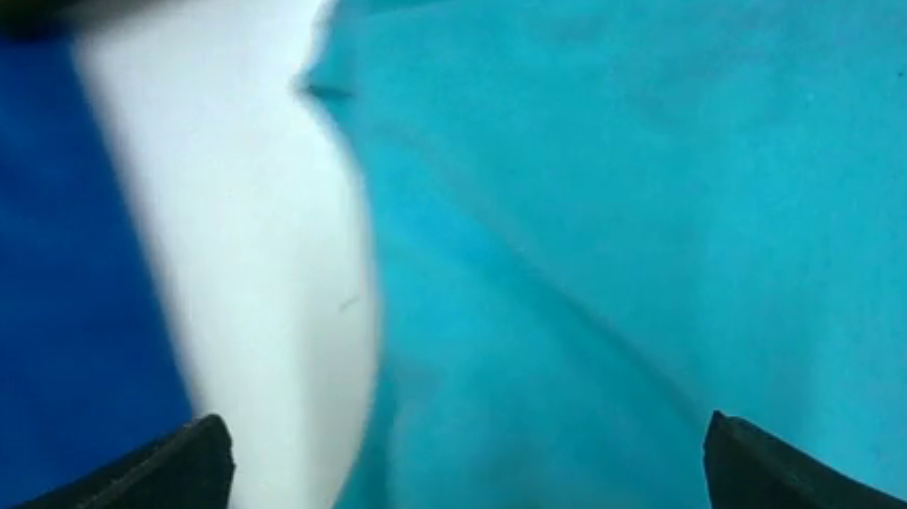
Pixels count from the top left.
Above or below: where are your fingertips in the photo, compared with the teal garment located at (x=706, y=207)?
below
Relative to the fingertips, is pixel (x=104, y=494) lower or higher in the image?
lower
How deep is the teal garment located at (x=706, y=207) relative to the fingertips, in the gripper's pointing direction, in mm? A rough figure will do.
87
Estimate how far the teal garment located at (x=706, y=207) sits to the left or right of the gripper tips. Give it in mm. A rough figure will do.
right: 62
